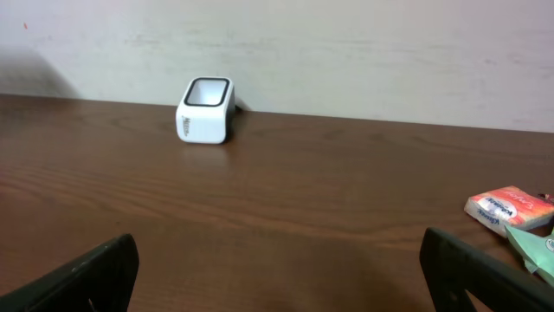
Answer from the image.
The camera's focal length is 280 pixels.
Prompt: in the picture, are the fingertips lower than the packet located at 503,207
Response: Yes.

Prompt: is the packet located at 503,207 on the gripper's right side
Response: Yes.

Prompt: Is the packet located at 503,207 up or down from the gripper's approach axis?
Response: Go down.

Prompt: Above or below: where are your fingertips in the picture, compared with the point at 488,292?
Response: In the picture, the fingertips are above the point at 488,292.

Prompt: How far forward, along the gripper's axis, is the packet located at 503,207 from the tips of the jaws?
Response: The packet located at 503,207: 8.3 in.

